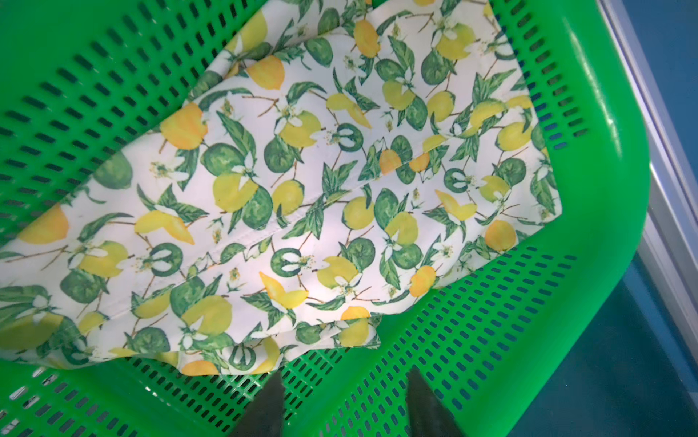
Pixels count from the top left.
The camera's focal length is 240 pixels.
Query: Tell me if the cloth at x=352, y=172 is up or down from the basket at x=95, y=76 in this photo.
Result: down
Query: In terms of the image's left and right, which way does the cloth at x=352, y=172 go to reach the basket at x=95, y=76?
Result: left
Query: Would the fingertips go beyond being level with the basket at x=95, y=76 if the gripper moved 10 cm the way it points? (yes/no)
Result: yes
